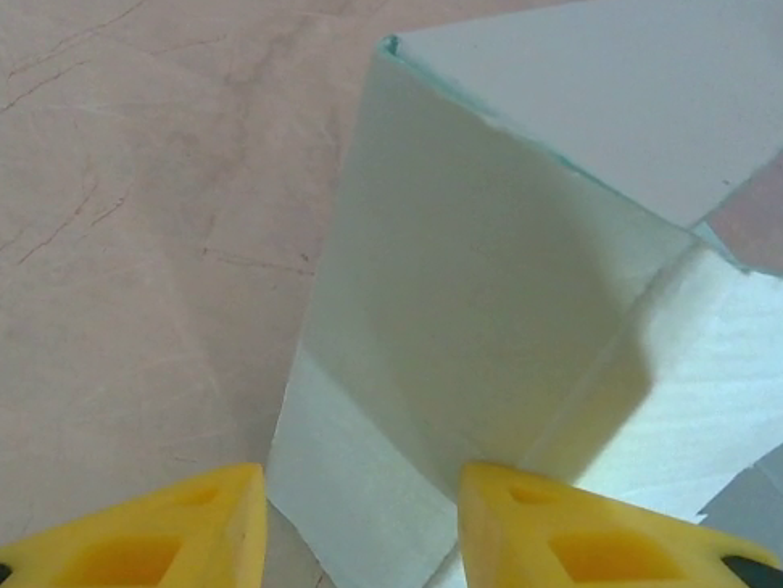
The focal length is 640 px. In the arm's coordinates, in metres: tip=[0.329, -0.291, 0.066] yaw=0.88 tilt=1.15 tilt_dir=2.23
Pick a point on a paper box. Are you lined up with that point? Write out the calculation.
Paper box: at (497, 289)
Where the gripper would land if it went straight down: (261, 561)
Error right in the picture ≈ -0.001 m
Error up in the picture ≈ 0.014 m
Picture right, in the arm's axes = (cos(yaw), sin(yaw)) = (cos(0.88), sin(0.88)) = (0.637, 0.771)
Picture up, in the arm's axes = (-sin(yaw), cos(yaw)) = (-0.771, 0.637)
Move = error right × picture right + error up × picture up = -0.001 × (0.637, 0.771) + 0.014 × (-0.771, 0.637) = (-0.011, 0.008) m
Target = tip + move = (0.329, -0.291) + (-0.011, 0.008) = (0.318, -0.283) m
Distance to move = √((-0.011)² + 0.008²) = 0.014 m
Lined up (within 0.02 m)? 0.014 < 0.02, so yes
